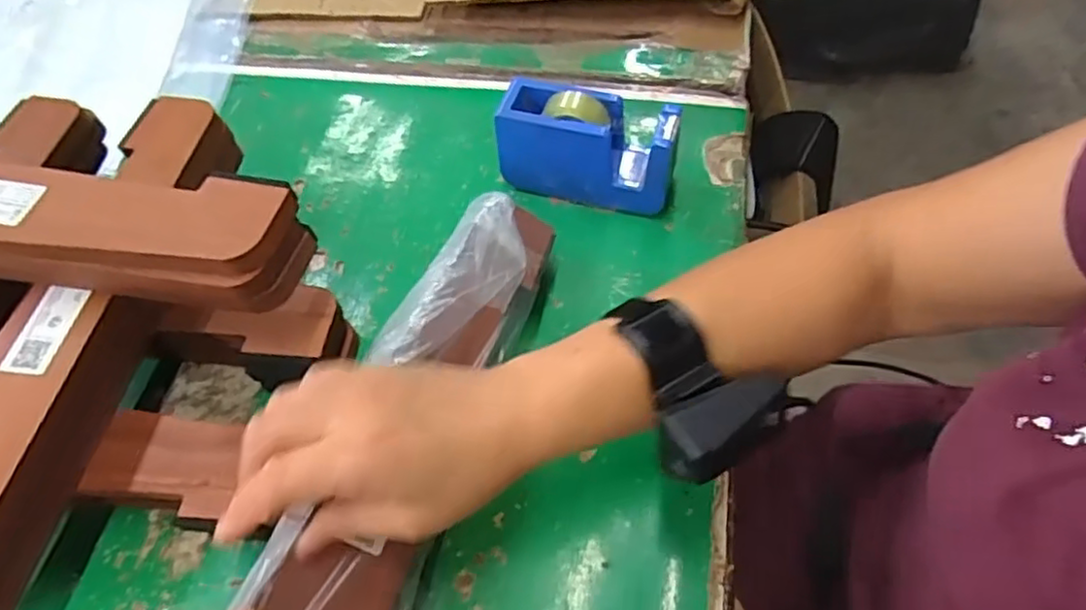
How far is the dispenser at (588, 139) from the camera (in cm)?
50.6
